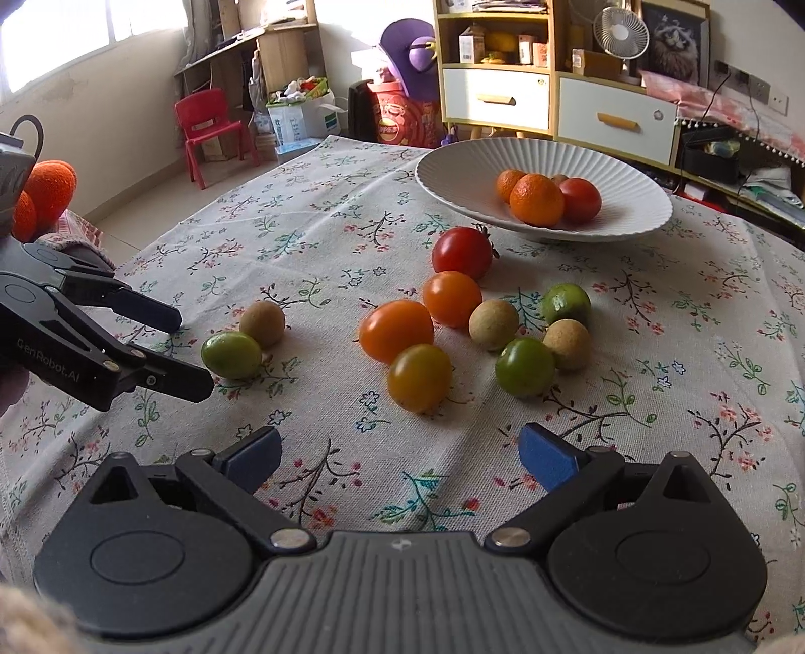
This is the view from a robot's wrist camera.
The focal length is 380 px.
What is the depth of the white ribbed plate located at (459,173) relative to the green fruit located at (524,369), as seen from the camera: farther or closer?
Answer: Farther
Is the yellow-green tomato located at (420,373) less than 0.047 meters wide from edge to edge? Reply YES or NO.
Answer: YES
In the picture, would the red tomato located at (582,198) be moved right or left to get to the white ribbed plate located at (459,173)?
Answer: Left
Does the green fruit located at (524,369) have to move farther from or closer to the camera to get to the red tomato located at (582,198)?
Answer: Farther
Within the camera frame, is the white ribbed plate located at (459,173) situated up or down from the green fruit located at (524,369)?
Answer: Up
Which way in the image, up or down, should the robot move the red tomato located at (582,198) to put it at the yellow-green tomato located at (420,373)?
Answer: Down
In the frame, is the yellow-green tomato located at (420,373) to the right or to the left of the red tomato located at (582,198)?
Answer: Left
